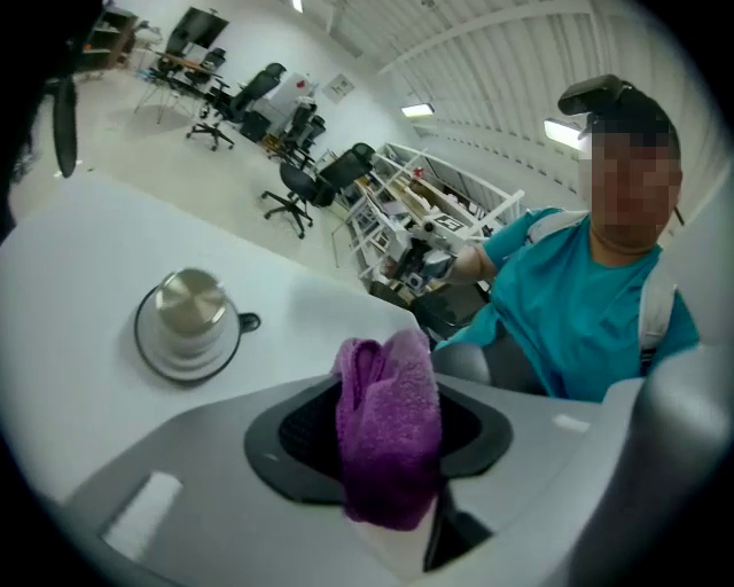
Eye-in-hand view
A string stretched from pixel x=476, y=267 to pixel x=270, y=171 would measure 277cm.
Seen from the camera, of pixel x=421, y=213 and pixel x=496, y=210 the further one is pixel x=421, y=213.
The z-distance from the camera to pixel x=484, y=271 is 48cm.
